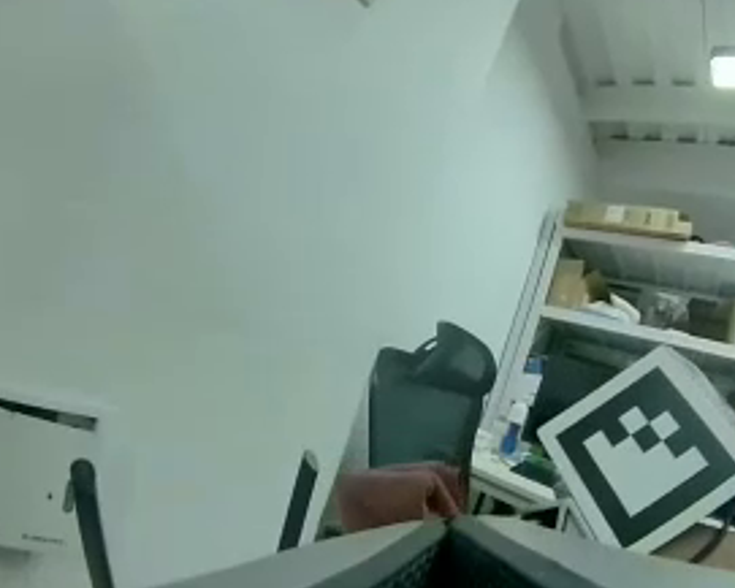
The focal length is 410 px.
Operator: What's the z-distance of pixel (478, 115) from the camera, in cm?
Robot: 135.1 cm
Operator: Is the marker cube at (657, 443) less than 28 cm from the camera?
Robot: yes
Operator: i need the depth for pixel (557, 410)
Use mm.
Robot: 1378 mm
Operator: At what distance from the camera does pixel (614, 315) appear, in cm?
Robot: 162.3 cm
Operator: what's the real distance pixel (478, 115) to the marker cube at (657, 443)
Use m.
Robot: 1.441 m
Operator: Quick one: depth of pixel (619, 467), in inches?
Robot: 4.9 in
